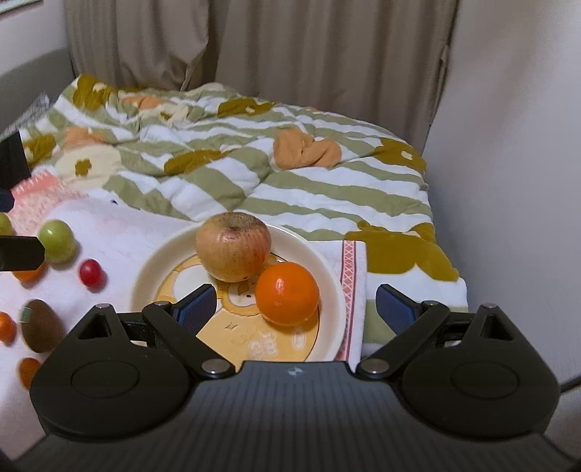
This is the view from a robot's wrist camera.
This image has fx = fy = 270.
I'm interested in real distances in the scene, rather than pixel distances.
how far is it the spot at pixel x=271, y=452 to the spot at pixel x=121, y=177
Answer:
My estimate is 80.6 cm.
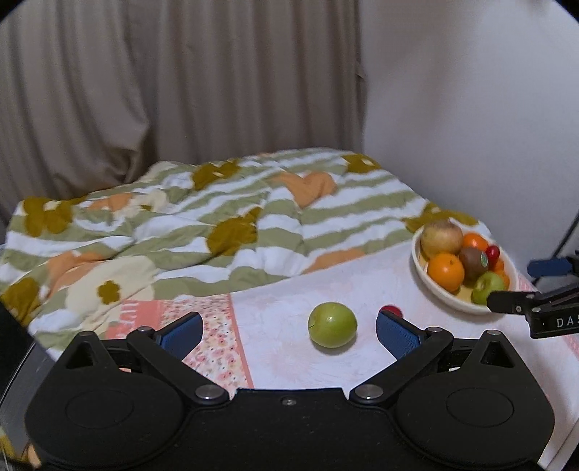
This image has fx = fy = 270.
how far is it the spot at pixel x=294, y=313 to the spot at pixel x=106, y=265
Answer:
My estimate is 58.3 cm.
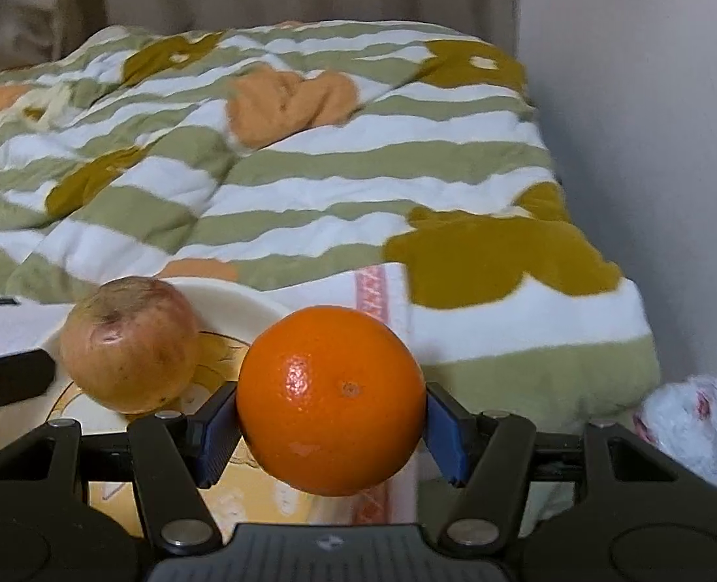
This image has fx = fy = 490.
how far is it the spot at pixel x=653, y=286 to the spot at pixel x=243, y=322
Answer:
My estimate is 65.3 cm.
